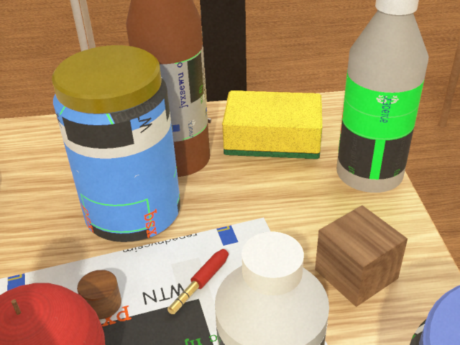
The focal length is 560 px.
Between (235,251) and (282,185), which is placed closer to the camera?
(235,251)

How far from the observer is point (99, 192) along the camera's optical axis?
415 millimetres

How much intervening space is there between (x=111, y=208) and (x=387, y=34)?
241 millimetres

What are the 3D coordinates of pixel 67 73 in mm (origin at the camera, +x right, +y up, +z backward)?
(-112, 68, -389)

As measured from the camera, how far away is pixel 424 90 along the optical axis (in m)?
2.149

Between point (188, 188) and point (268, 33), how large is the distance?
2.184m

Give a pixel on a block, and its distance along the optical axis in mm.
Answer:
(359, 254), 378 mm

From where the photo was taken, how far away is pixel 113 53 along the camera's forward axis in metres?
0.411

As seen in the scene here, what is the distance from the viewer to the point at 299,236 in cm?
45.2

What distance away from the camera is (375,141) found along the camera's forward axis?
457 mm

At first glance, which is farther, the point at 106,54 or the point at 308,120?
the point at 308,120

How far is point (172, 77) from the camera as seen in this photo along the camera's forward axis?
45.1 centimetres

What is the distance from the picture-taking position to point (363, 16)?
2682 mm

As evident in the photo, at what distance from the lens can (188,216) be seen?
474 mm

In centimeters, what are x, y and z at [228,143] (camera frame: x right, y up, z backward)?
(-0.1, 2.7, -52.8)

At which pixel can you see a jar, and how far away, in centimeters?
(118, 141), 38.5 centimeters

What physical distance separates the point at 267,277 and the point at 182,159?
25.6 cm

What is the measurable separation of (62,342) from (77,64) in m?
0.194

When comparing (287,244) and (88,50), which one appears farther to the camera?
(88,50)
